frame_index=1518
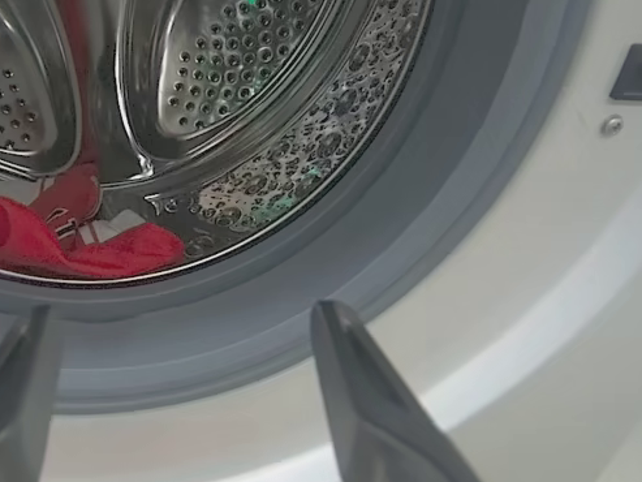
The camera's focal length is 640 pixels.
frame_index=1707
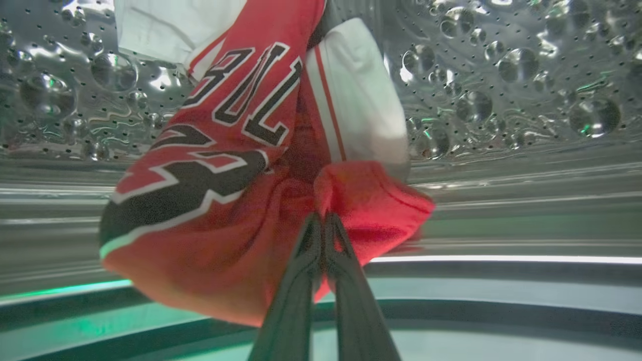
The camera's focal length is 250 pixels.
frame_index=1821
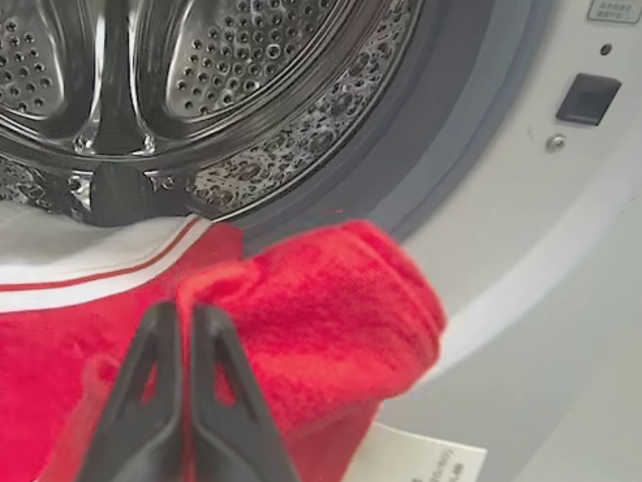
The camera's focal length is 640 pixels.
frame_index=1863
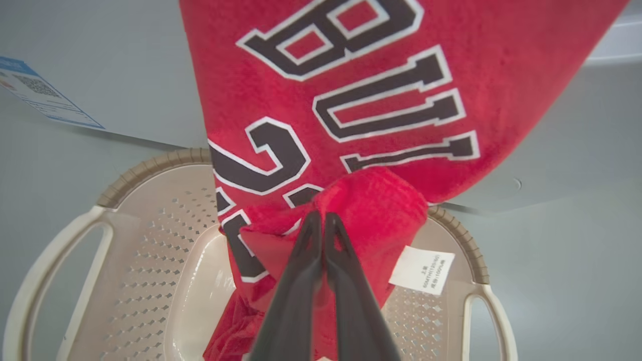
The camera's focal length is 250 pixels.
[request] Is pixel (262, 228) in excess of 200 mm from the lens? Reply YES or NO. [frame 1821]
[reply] YES
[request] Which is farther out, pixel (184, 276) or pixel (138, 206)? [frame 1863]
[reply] Pixel (184, 276) is further.
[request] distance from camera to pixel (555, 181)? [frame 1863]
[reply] Roughly 193 mm from the viewpoint.
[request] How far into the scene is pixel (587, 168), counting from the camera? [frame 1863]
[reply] 163 mm.
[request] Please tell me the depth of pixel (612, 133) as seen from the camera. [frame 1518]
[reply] About 246 mm.
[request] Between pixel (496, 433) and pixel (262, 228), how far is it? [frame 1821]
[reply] The distance is about 165 mm.
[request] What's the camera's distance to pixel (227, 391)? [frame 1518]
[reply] Depth: 253 mm.
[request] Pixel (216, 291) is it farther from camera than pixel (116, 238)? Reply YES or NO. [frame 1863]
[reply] YES
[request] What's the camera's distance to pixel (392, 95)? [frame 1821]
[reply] 292 mm.
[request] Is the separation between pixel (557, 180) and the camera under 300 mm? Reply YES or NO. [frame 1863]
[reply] YES
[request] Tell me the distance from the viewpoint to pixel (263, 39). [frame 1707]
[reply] I'd say 154 mm.
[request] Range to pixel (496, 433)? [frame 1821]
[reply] Maybe 356 mm.
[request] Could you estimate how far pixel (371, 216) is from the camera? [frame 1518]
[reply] It's roughly 266 mm from the lens.
